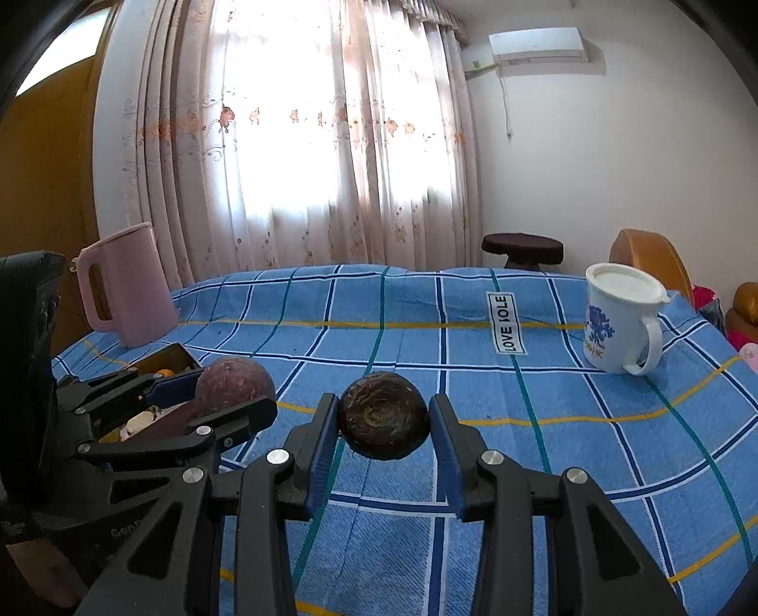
Q: Going by the photo, to move the dark fruit at (383,411) to where the purple round fruit at (230,381) is, would you go right or left?
A: left
Q: Going by the photo, to move the pink mug to where the dark fruit at (383,411) is, would you go right or left?
A: right
Q: Answer farther or closer: relative to the camera, which way must the dark fruit at (383,411) move to reach the pink mug?
A: farther
Q: To get to the dark fruit at (383,411), does the pink mug need to travel up or down in the frame?
A: down
Q: Does the dark fruit at (383,411) measure narrower than 3 in?
A: yes
Q: Is the purple round fruit at (230,381) a place that the pink mug reaches by moving closer to the camera or farther from the camera?
A: closer
